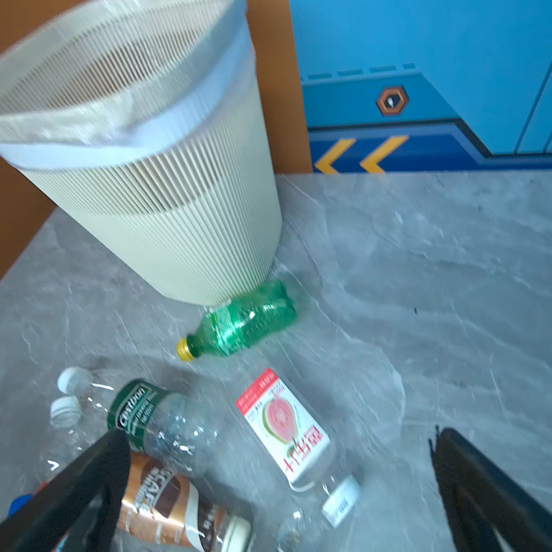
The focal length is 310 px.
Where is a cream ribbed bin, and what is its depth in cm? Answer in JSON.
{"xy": [117, 104], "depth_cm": 20.4}
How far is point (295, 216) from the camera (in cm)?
52.9
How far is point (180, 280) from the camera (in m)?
0.415
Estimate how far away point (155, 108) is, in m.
0.220
